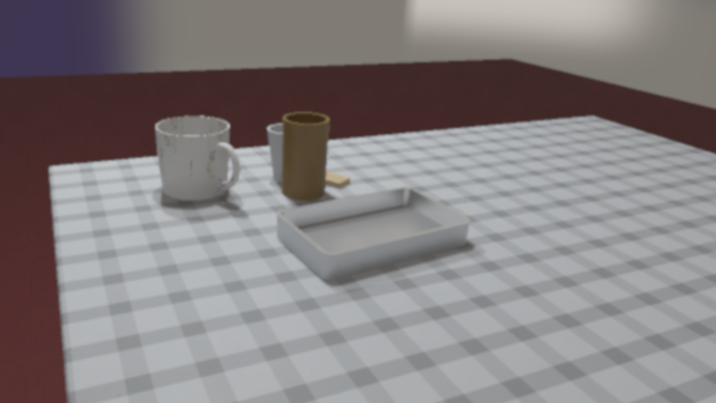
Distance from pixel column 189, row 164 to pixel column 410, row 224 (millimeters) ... 294
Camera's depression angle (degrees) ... 23
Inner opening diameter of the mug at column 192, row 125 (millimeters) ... 95
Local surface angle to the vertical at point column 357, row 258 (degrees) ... 0
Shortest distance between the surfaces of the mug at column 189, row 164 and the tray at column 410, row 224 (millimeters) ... 97
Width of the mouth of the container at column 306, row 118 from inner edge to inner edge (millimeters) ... 56
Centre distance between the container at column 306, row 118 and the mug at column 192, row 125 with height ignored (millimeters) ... 153
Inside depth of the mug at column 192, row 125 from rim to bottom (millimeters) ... 88
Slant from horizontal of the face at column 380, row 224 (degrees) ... 0
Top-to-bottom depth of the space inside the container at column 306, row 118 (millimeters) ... 104
